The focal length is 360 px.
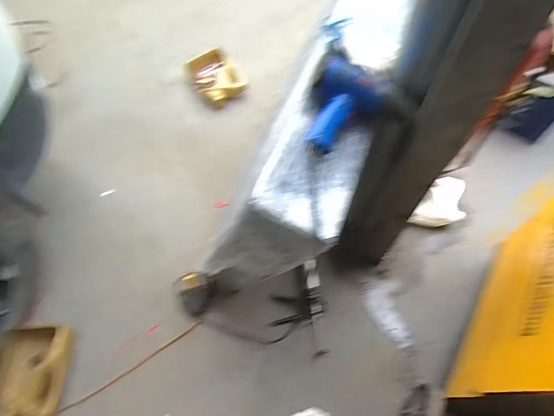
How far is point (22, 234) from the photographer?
1194 millimetres

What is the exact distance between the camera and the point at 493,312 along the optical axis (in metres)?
0.962

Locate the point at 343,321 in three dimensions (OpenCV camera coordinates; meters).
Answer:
(0.230, 0.394, 1.260)

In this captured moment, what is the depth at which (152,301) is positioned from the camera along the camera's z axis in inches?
51.37

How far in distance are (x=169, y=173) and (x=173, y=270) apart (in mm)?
427

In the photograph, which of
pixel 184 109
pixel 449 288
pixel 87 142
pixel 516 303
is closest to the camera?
pixel 516 303

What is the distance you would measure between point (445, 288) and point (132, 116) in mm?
1501

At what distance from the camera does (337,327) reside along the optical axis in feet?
4.097

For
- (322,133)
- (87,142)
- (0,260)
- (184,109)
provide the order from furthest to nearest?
(184,109) → (87,142) → (0,260) → (322,133)

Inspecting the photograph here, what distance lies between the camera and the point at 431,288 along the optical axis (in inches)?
52.15

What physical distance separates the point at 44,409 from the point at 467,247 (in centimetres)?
155.5

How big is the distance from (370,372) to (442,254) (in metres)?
0.538

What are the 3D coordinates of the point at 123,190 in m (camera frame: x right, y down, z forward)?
(-0.624, -0.072, 1.473)

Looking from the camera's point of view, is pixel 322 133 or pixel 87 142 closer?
pixel 322 133

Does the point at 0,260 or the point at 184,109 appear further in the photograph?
the point at 184,109

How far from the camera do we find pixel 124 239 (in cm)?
138.9

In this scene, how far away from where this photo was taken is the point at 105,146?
1512 millimetres

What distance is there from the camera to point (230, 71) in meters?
1.815

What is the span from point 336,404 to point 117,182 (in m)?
1.161

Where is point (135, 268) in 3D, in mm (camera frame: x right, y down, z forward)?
(-525, 225, 1342)

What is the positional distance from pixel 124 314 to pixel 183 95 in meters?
1.083

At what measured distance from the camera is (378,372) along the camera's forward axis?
1.191 meters

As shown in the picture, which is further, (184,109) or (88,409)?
(184,109)
